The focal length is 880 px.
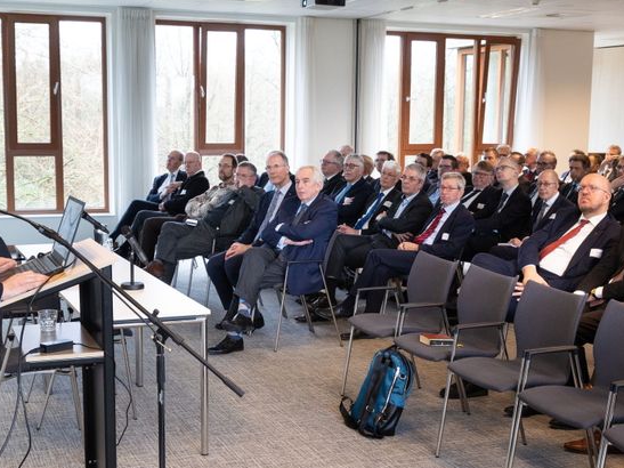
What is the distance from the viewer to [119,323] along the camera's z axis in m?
4.07

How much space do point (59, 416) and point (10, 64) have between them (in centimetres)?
794

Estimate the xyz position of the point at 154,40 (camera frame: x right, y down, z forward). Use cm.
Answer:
(-217, -266, 1206)

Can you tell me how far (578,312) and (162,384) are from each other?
2.34m

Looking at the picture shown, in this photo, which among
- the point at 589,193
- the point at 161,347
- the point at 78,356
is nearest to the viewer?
the point at 161,347

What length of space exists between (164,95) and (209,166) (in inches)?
49.4

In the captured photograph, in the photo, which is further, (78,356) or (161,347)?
(78,356)

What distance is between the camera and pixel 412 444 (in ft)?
15.4

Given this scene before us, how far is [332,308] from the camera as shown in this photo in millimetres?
7101

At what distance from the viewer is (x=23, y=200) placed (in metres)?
12.1

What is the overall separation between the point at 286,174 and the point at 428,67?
7.45 metres

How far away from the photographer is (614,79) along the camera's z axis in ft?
58.9

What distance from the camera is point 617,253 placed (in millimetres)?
5431

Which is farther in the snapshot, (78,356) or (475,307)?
(475,307)

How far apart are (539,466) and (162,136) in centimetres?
922

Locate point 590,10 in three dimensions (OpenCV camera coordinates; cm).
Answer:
(381, -306, 1227)

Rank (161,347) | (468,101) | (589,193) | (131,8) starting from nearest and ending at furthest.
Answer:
(161,347) → (589,193) → (131,8) → (468,101)

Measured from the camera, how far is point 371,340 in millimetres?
6972

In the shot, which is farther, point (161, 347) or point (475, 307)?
point (475, 307)

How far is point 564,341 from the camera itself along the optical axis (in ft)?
14.4

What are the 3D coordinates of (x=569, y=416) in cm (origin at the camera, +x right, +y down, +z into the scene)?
(109, 77, 377)

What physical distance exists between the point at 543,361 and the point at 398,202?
370 centimetres

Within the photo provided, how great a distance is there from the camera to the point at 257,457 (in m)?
4.45
